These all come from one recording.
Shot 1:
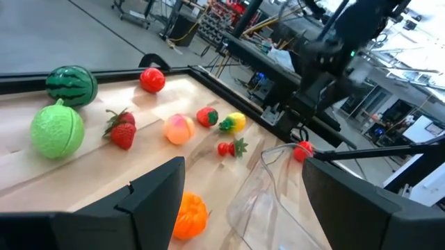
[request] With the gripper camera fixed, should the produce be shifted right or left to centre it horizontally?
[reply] right
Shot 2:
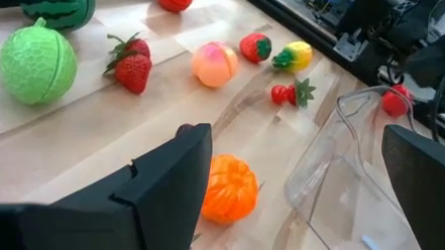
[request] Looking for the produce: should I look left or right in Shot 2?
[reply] right
